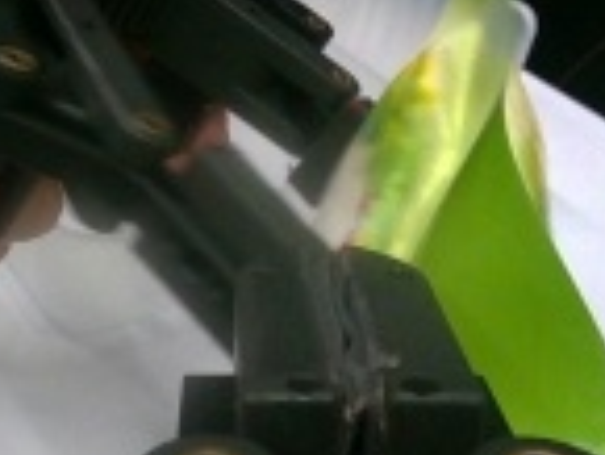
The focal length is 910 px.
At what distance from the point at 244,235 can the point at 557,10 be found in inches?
64.33

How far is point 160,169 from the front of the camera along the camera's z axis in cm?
13.9

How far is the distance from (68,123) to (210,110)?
71 mm

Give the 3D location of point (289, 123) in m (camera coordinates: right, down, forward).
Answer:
(-0.003, -0.022, 0.198)

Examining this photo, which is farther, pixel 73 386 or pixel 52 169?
pixel 73 386

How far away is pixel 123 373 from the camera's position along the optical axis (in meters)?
0.309

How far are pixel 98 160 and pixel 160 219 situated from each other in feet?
0.044

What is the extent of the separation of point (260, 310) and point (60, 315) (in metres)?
0.233

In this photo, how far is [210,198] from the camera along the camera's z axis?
133 mm

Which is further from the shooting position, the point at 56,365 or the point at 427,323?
the point at 56,365

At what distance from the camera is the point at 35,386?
0.974 ft

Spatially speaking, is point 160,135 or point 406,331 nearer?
point 406,331

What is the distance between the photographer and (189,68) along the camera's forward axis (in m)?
0.198

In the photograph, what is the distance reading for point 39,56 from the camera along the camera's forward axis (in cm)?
14.0

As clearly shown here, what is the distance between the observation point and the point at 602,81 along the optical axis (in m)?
1.671

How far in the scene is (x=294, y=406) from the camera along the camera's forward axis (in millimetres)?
79

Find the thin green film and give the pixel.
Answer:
(519, 306)

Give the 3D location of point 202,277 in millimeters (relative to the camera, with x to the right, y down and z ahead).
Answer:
(-15, 8, 135)
